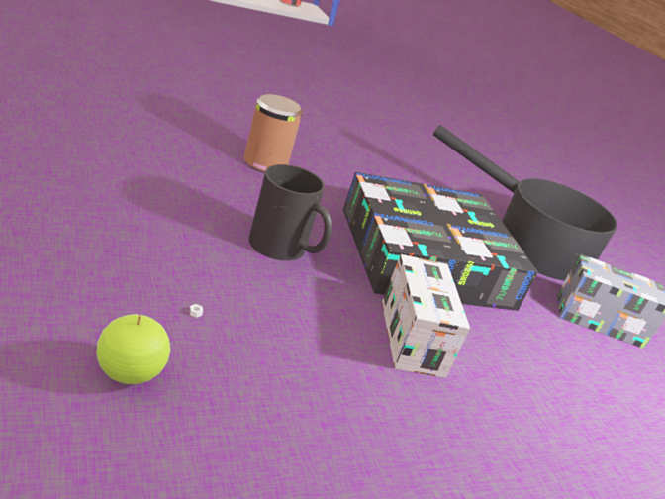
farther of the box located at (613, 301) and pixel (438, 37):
pixel (438, 37)
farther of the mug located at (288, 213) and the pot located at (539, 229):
the pot
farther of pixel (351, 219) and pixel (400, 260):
pixel (351, 219)
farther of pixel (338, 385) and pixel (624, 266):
pixel (624, 266)
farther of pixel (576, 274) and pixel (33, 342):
pixel (576, 274)
